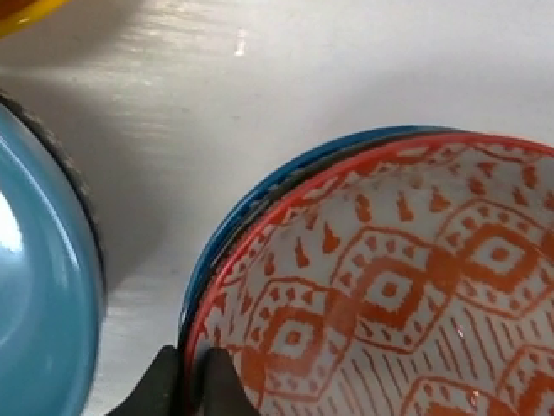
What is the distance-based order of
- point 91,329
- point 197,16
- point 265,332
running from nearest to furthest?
point 91,329 < point 265,332 < point 197,16

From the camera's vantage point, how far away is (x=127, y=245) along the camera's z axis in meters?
0.22

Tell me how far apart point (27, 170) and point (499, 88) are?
15.3 cm

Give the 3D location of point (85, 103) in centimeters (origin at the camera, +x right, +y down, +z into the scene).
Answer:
(-6.1, -3.3, 20.9)

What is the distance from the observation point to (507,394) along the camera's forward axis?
0.19 m

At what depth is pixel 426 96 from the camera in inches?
8.59

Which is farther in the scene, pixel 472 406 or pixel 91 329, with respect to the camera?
pixel 472 406

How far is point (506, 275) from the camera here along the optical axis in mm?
193

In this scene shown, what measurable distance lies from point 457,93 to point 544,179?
0.06 meters

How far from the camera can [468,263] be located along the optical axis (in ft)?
0.65

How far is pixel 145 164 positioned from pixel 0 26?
0.07 meters

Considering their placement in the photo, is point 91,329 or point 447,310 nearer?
point 91,329

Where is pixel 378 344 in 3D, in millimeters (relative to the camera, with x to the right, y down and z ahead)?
(31, 42, 202)

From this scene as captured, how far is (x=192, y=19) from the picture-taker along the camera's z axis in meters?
0.21

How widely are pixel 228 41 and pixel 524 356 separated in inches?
5.06

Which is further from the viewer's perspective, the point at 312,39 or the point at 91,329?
the point at 312,39

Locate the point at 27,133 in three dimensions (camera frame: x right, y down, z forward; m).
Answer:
(-0.052, -0.015, 0.136)

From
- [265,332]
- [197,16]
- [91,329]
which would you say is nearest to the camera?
[91,329]

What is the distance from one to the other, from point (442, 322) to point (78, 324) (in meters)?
0.11

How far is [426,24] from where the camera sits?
0.21 m

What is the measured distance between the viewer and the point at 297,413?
193 millimetres

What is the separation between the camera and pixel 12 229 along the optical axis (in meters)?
0.17

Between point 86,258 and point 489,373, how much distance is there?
124 millimetres
